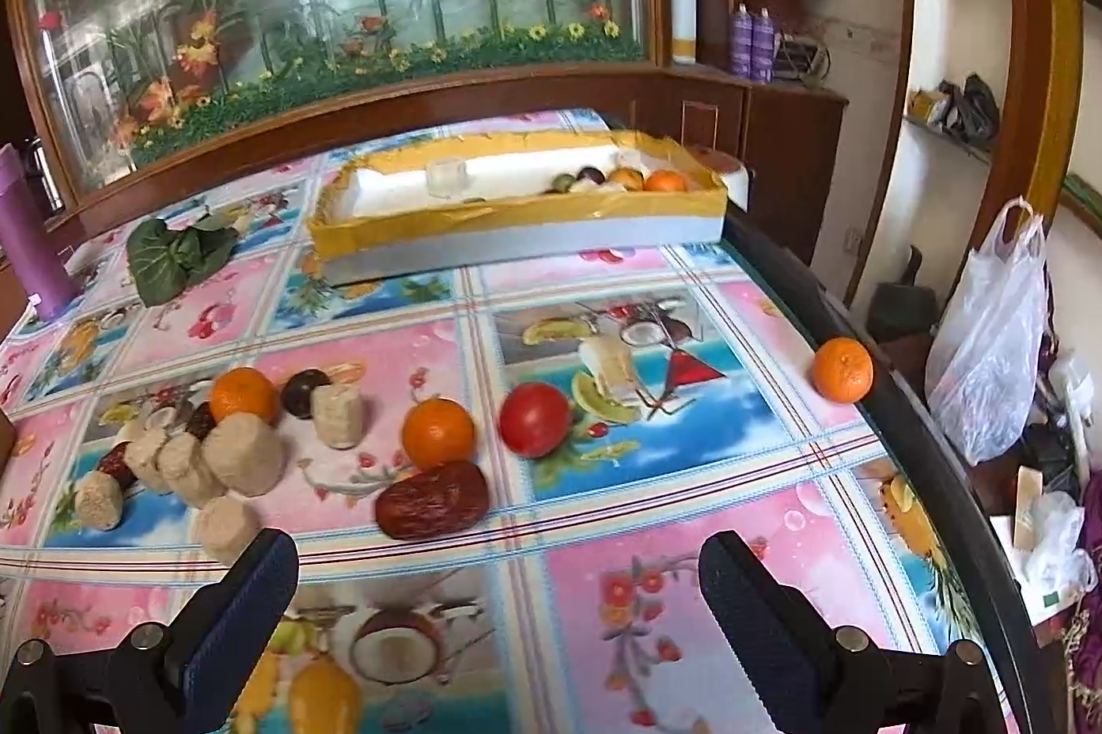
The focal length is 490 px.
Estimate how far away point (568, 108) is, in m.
1.135
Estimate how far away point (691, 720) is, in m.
0.122
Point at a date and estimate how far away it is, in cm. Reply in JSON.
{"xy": [434, 499], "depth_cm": 16.8}
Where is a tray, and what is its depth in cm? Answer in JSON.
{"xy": [521, 218], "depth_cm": 29.2}
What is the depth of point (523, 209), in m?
0.286
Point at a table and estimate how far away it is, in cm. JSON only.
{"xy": [782, 542], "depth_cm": 16.1}
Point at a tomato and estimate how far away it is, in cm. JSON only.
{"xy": [535, 420], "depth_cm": 19.2}
